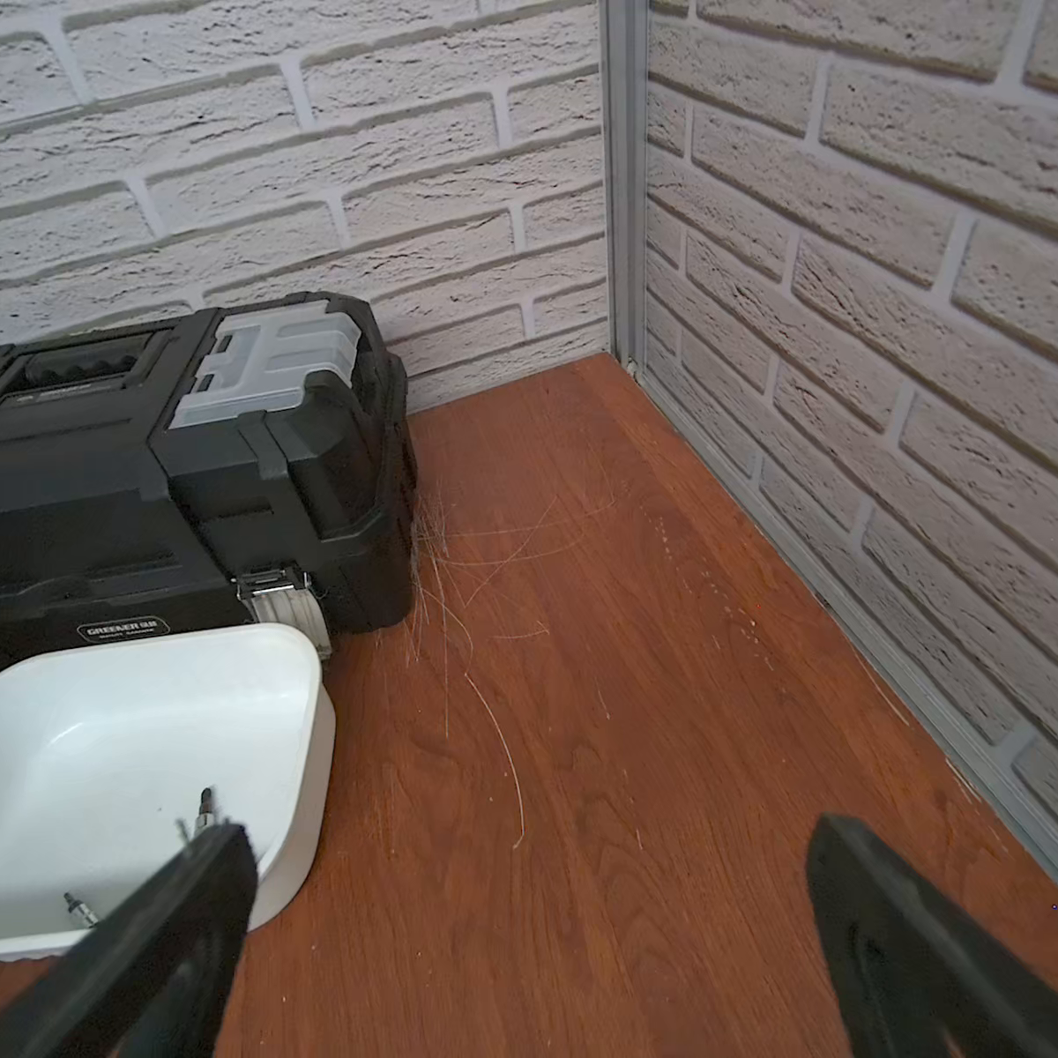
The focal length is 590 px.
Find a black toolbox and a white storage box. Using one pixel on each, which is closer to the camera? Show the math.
Black toolbox: pixel (8, 504), depth ≈ 34.2 cm
White storage box: pixel (43, 799), depth ≈ 39.0 cm
Compare the depths: 34.2 < 39.0
Answer: black toolbox
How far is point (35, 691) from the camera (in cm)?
39.6
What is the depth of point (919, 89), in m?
0.288
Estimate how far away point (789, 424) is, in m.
0.472
